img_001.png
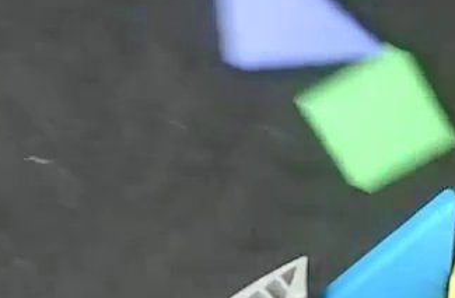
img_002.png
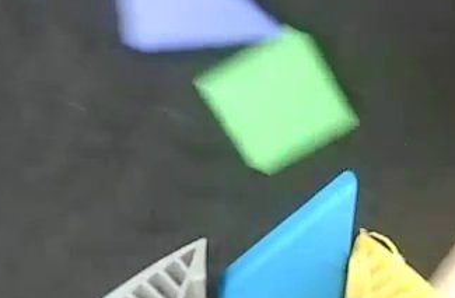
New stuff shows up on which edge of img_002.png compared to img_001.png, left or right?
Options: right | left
right
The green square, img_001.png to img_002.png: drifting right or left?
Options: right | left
left
